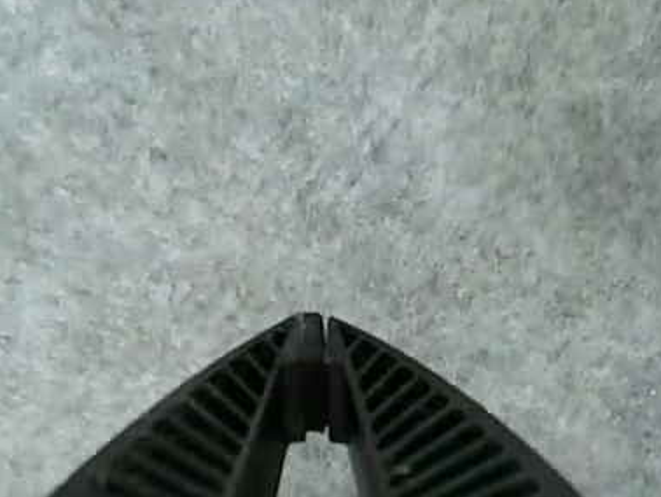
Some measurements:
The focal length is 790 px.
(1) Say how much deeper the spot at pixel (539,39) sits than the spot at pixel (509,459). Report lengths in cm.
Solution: 9.1 centimeters, approximately.
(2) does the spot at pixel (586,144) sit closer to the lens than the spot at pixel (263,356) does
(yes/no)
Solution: no
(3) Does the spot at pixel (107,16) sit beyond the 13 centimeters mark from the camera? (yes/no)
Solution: yes
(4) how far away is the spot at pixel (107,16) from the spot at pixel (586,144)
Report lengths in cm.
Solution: It's about 12.1 centimeters.
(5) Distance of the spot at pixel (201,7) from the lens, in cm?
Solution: 18.5 centimeters or so.
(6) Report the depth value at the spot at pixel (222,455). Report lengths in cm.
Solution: I'd estimate 10.0 centimeters.
